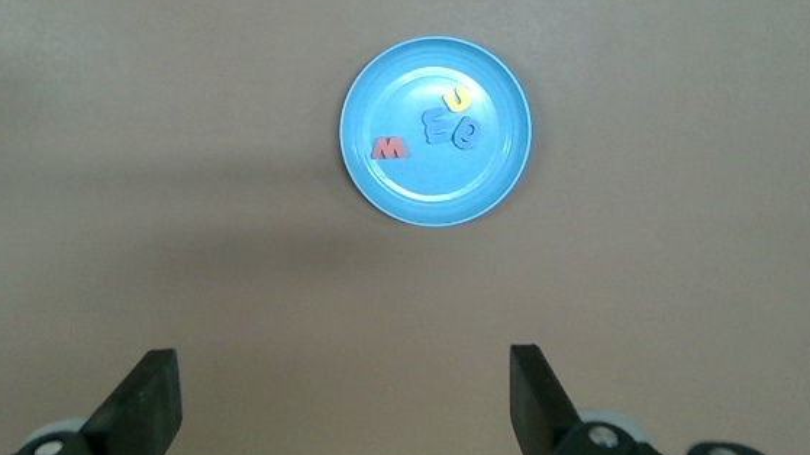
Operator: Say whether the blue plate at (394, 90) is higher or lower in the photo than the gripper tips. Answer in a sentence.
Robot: In the photo, the blue plate at (394, 90) appears higher than the gripper tips.
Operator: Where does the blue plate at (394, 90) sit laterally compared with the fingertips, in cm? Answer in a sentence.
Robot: Centering the tool tip on the blue plate at (394, 90) calls for a sideways translation of 2.8cm to the right.
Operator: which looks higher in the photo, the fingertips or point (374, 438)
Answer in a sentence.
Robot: In the photo, the fingertips appear higher than point (374, 438).
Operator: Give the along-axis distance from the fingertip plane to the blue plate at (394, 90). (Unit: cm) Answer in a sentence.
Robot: In the pointing direction, the distance still to close between the jaws and the blue plate at (394, 90) is 43.9cm.
